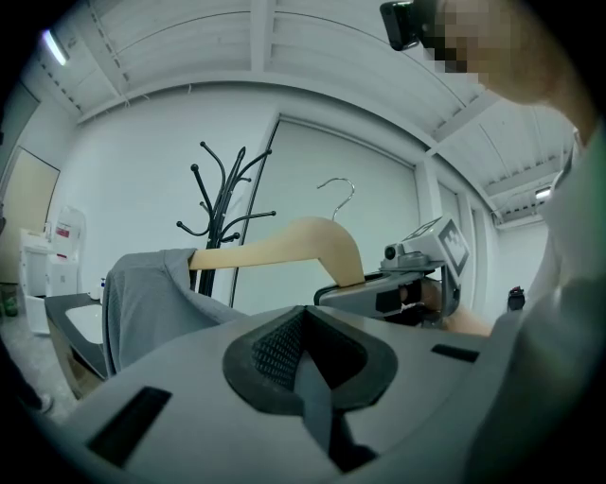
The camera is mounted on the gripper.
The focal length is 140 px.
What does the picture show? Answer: A wide-angle gripper view shows a grey cloth on a wooden hanger, with a black coat stand behind it and a person at the right.
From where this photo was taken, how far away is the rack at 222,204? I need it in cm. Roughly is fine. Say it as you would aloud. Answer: forty-seven centimetres
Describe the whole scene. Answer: A wooden hanger with a grey cloth draped on it is held in front of the camera, with gripper parts in the foreground. Behind it stands a black coat stand with many arms in a room with white walls. A person with a blurred face is at the upper right, under a white beamed ceiling.
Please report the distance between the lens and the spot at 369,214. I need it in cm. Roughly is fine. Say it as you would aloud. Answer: one hundred eleven centimetres
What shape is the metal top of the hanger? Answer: A curved hook
